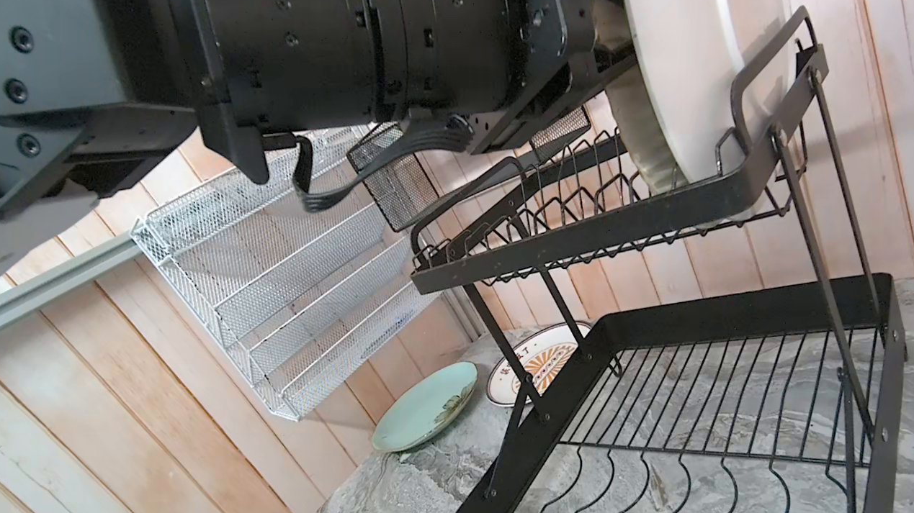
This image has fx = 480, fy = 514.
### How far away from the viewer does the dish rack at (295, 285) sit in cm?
68.3 cm

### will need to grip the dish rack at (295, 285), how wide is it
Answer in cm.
29.2 cm

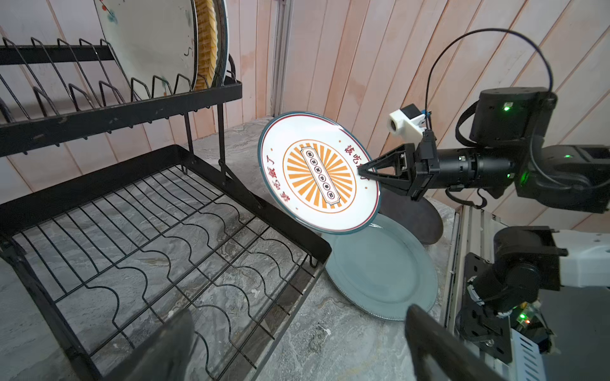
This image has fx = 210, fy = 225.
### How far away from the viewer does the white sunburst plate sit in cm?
34.0 cm

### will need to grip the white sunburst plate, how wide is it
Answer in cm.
19.4 cm

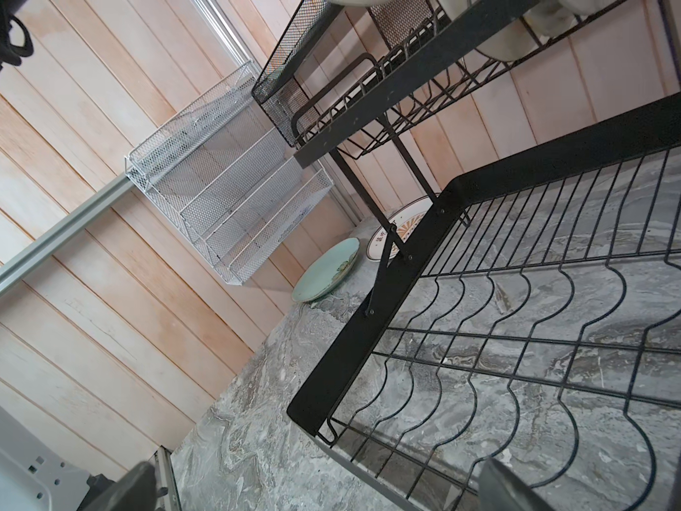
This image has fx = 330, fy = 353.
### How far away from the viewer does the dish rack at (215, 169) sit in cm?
71.8 cm

